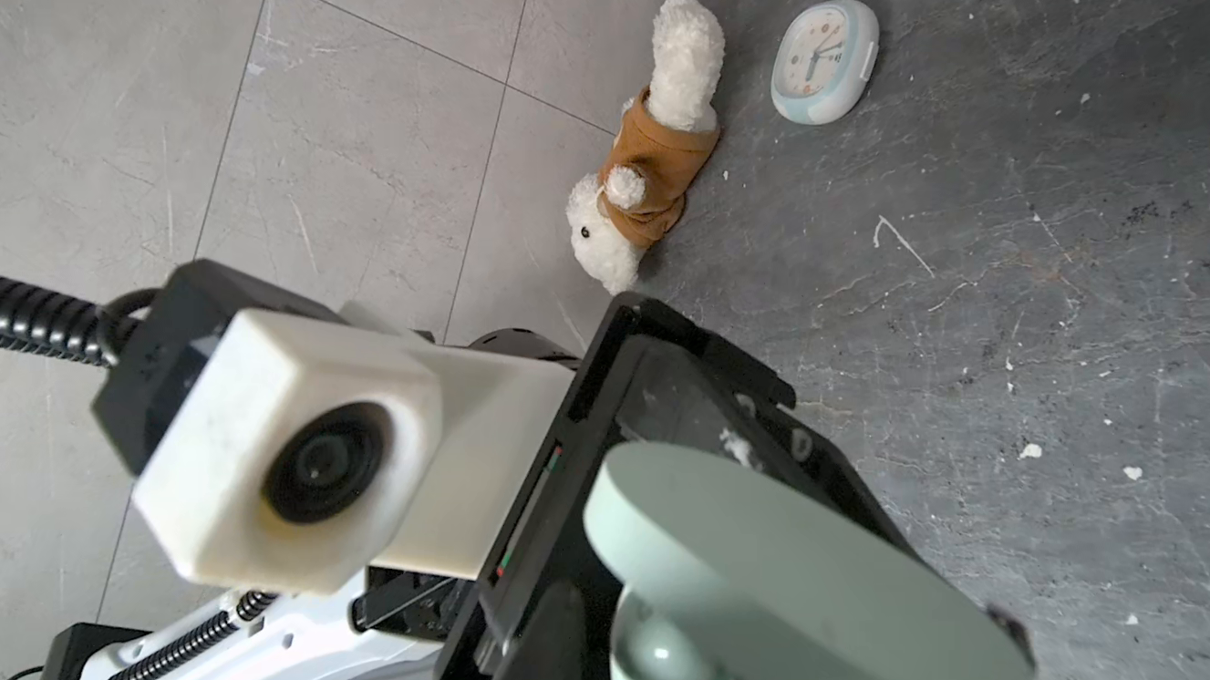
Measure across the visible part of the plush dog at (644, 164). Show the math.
Physical size ~ 29.5 cm
Edges: (591, 276), (715, 19)
Size in the image = sqrt((715 - 591)**2 + (276 - 19)**2) = 285 px
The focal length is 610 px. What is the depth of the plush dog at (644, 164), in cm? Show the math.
Distance = focal length * physical size / size in the image = 610 * 29.5 / 285 = 63.1 cm
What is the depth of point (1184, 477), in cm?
32.4
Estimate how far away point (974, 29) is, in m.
0.472
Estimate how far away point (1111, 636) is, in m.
0.333
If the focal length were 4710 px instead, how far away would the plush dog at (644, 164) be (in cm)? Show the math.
Distance = focal length * physical size / size in the image = 4710 * 29.5 / 285 = 487.5 cm
